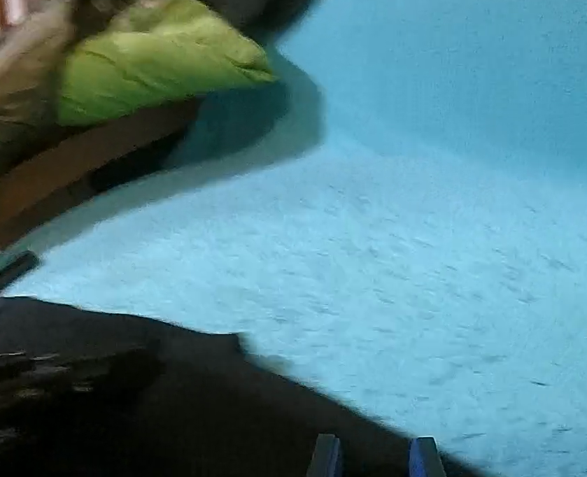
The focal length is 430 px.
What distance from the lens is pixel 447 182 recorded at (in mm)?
457

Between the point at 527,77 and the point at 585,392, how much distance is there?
0.402 m

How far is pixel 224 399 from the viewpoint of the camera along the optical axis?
178 millimetres

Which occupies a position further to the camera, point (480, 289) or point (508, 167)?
point (508, 167)

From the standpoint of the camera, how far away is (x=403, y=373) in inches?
8.42

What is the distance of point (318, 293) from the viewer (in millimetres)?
295

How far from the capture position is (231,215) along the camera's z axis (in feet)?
1.509

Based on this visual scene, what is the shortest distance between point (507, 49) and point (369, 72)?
7.86 inches

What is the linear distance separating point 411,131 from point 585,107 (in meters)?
0.234

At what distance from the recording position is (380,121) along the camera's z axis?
0.589m

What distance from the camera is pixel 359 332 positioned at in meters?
0.251

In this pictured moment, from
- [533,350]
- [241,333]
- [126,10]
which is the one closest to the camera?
[533,350]

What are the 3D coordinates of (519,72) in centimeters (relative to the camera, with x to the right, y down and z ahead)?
(25.4, -21.5, 44.2)

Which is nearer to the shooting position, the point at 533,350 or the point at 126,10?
the point at 533,350

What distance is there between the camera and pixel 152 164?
786 millimetres

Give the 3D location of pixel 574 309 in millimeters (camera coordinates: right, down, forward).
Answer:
(179, 39, 232)

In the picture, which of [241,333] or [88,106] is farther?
[88,106]

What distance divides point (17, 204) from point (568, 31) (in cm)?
77.4

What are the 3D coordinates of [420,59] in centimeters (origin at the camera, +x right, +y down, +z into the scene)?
(15.5, -24.7, 52.4)

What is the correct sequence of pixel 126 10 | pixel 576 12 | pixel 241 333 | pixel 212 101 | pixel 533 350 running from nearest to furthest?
1. pixel 533 350
2. pixel 241 333
3. pixel 576 12
4. pixel 126 10
5. pixel 212 101

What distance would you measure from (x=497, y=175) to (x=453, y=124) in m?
0.100

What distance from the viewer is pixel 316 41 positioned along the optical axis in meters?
0.630

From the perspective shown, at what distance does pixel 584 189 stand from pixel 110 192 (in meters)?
0.700
